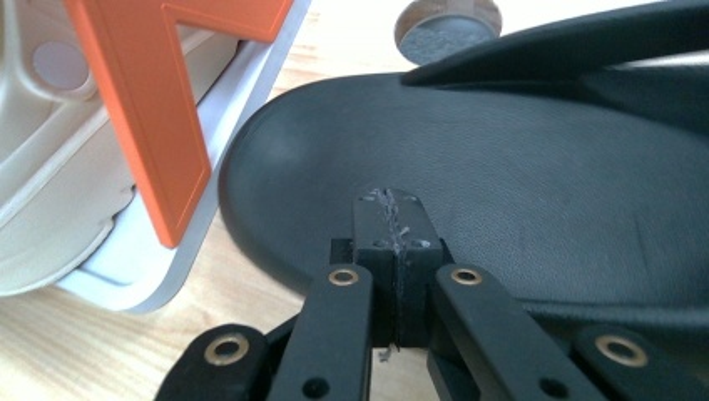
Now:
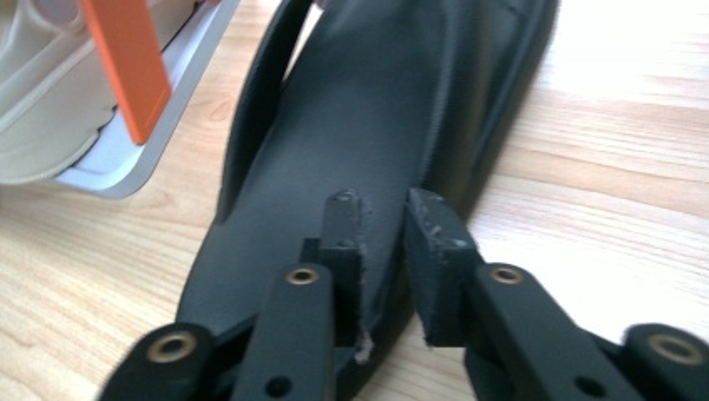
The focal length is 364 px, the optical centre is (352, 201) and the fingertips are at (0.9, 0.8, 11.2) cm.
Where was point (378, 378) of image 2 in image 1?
out of view
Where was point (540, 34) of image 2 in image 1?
out of view
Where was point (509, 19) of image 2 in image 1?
out of view
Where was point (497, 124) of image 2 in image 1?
out of view
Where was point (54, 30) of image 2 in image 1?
[55, 101]
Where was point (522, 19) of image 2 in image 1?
out of view
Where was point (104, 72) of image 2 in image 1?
[121, 148]
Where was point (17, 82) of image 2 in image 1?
[10, 171]
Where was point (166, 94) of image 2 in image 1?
[205, 175]
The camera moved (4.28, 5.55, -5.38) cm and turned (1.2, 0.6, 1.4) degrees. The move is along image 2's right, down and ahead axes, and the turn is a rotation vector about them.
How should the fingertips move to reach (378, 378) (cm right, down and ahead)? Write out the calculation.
In image 1: out of view, so can't triangulate
Depth by eye: about 13.9 cm
Right of the camera = (x - centre x) * depth / focal length = (378 - 352) * 13.9 / 364 = 1.0 cm
Down from the camera = (y - centre y) * depth / focal length = (378 - 201) * 13.9 / 364 = 6.8 cm
Offset = (right, down, depth) - fingertips = (1.0, 6.8, 13.9) - (0.9, 0.8, 11.2) = (0.1, 6.0, 2.7) cm
Between the fingers? no
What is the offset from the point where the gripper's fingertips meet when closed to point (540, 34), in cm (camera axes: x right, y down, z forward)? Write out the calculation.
In image 1: out of view, so can't triangulate
Depth by eye: about 16.4 cm
Right of the camera: about 8.6 cm
Down from the camera: about -7.6 cm
Offset = (right, down, depth) - fingertips = (8.6, -7.6, 16.4) - (0.9, 0.8, 11.2) = (7.7, -8.4, 5.2) cm
Between the fingers? no
